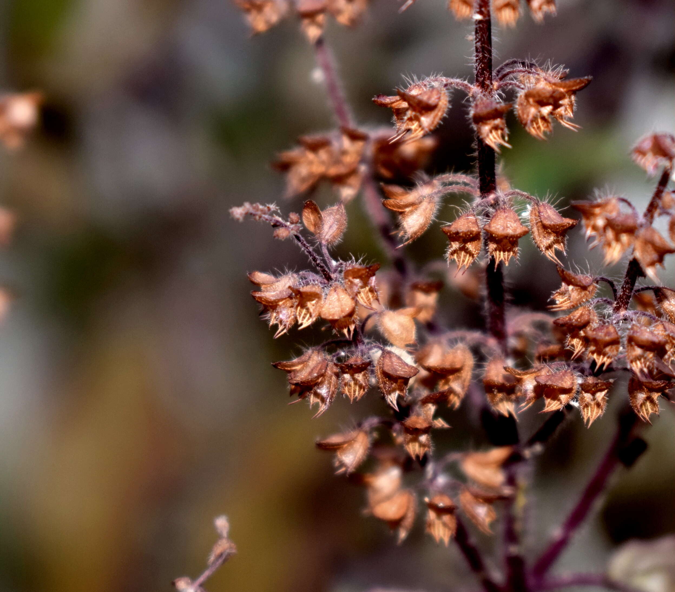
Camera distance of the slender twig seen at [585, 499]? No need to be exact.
9 centimeters

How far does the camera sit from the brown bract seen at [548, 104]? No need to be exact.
6 centimeters

